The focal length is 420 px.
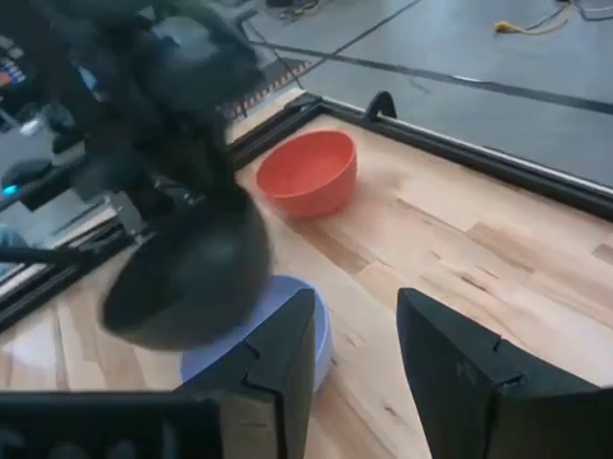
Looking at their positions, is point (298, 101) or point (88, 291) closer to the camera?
point (88, 291)

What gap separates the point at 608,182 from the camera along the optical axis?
4.929 ft

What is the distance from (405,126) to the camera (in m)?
0.663

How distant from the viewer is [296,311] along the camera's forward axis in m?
0.089

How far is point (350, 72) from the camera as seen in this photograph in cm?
303.3

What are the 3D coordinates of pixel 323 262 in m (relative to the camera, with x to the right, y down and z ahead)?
(0.022, 0.042, 0.531)

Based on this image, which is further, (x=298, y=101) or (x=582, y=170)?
(x=582, y=170)

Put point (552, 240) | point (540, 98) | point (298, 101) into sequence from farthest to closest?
point (540, 98) → point (298, 101) → point (552, 240)

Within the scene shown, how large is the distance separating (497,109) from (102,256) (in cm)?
201.8

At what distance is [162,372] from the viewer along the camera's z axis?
0.494 metres

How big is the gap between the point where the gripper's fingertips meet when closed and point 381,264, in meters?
0.392

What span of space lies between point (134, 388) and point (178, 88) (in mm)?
369

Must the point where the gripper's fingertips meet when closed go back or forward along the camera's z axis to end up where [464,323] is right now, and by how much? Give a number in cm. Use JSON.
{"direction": "back", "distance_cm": 2.6}

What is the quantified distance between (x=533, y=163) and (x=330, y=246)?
10.73 inches

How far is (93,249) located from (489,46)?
267.4 centimetres

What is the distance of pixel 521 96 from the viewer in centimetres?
208.7

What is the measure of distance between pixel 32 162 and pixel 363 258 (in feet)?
2.851

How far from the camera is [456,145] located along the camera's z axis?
1.901 ft

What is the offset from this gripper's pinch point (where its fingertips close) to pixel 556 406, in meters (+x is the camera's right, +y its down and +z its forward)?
(0.015, 0.001, -0.063)

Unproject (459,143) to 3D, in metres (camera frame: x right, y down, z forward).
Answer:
(0.215, -0.121, 0.580)

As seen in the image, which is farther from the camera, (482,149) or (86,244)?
(86,244)

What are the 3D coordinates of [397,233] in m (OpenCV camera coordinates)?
(0.115, 0.006, 0.520)

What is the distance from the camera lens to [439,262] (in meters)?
0.465

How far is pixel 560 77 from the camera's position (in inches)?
82.18

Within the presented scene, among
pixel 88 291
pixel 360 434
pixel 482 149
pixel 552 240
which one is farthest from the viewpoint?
pixel 88 291

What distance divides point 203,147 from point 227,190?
49mm

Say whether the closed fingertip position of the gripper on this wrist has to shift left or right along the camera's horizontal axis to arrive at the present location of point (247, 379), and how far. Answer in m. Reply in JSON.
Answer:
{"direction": "left", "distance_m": 0.022}
